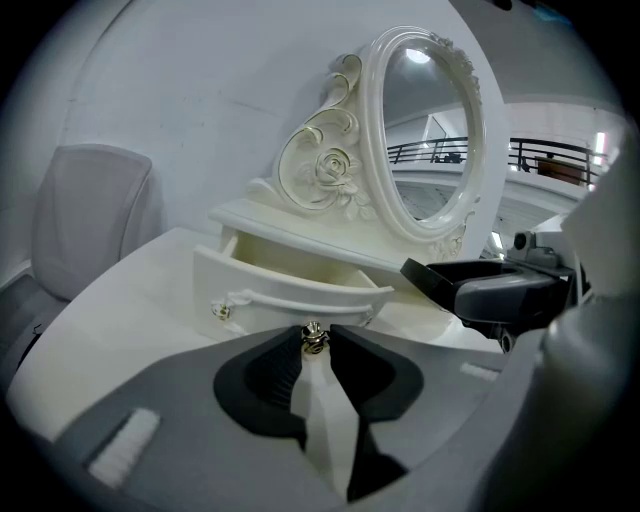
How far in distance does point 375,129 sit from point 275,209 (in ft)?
0.74

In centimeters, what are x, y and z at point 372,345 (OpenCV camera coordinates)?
(2.9, 4.8, 6.9)

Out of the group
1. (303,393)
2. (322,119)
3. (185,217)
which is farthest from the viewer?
(185,217)

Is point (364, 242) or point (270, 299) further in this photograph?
point (364, 242)

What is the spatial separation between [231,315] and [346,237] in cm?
25.0

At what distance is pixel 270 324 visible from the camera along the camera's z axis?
10.2cm

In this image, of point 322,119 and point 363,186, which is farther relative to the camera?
point 363,186

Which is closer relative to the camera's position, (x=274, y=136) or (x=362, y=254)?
(x=362, y=254)

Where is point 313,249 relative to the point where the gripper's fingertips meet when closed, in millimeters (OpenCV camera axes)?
(-12, -57, 27)

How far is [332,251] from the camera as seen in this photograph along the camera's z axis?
14.5cm

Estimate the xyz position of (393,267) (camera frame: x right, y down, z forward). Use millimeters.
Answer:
(106, 19, 195)

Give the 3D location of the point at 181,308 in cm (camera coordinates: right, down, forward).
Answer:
(-12.8, 5.2, 10.9)

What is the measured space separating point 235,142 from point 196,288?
0.26 m

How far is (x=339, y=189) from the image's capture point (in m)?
0.26

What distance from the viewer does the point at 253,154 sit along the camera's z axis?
0.23 meters

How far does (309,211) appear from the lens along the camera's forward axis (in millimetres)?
256

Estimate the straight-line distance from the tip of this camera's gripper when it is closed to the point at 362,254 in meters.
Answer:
0.09

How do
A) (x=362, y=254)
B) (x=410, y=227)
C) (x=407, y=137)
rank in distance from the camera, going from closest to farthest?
1. (x=362, y=254)
2. (x=410, y=227)
3. (x=407, y=137)

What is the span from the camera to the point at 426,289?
11.8 cm

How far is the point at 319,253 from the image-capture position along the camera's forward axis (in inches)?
5.52

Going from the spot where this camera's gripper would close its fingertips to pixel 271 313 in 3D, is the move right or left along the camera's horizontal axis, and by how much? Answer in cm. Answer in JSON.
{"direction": "left", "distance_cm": 4.1}

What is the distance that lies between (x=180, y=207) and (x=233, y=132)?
0.17 metres

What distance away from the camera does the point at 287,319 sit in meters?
0.10

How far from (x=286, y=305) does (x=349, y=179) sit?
0.801 feet

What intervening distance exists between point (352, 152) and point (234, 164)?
21.0 cm

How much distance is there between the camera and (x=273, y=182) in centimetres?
22.0

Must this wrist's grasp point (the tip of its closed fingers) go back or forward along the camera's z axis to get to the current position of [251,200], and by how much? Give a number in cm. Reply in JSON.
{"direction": "forward", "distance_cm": 11.3}
